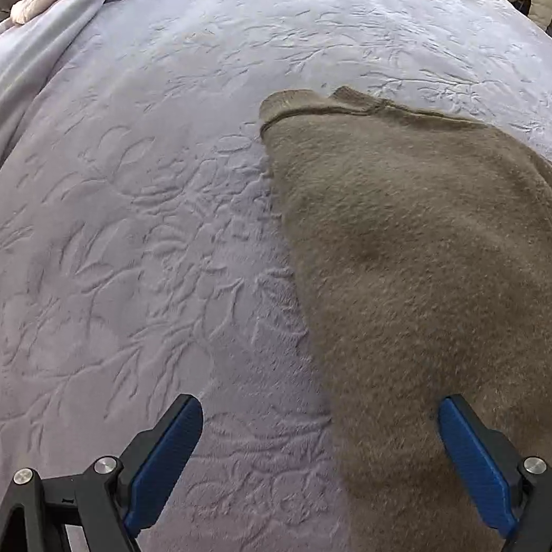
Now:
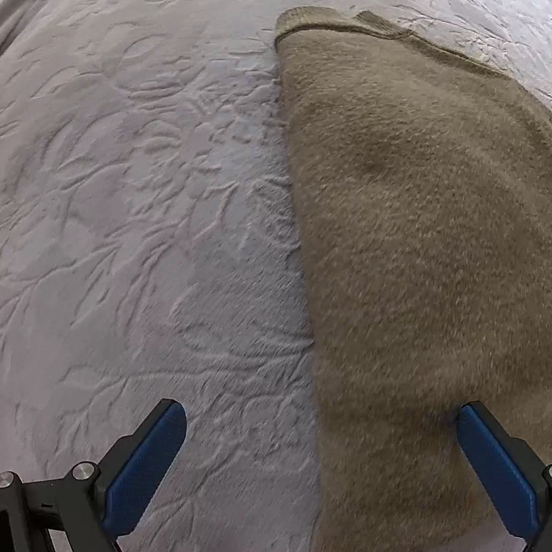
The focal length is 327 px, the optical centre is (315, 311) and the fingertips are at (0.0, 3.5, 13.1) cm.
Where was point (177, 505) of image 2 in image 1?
out of view
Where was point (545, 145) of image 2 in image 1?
[529, 191]
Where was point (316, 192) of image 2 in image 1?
[318, 286]
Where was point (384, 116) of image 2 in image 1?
[372, 203]
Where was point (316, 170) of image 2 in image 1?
[316, 264]
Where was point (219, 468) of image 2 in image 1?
[255, 538]
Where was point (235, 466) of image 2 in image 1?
[270, 536]
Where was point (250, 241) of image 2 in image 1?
[261, 334]
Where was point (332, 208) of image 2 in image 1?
[334, 300]
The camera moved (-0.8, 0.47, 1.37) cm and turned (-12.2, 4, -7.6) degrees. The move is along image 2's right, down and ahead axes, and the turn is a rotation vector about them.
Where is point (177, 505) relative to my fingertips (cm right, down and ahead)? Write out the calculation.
Same point in image 1: out of view, so can't triangulate
Depth by eye: about 13.6 cm
Right of the camera: about -7.2 cm
Down from the camera: about 10.1 cm
Offset = (right, down, depth) - fingertips = (-7.2, 10.1, 13.6) - (0.0, 3.5, 13.1) = (-7.2, 6.6, 0.5) cm
Between the fingers? no
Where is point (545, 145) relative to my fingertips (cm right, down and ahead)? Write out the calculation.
Same point in image 1: (529, 191)
Lens distortion: too large to triangulate
Depth by eye: about 16.2 cm
Right of the camera: about 16.0 cm
Down from the camera: about -11.4 cm
Offset = (right, down, depth) - fingertips = (16.0, -11.4, 16.2) - (0.0, 3.5, 13.1) = (16.0, -14.9, 3.1) cm
Between the fingers? no
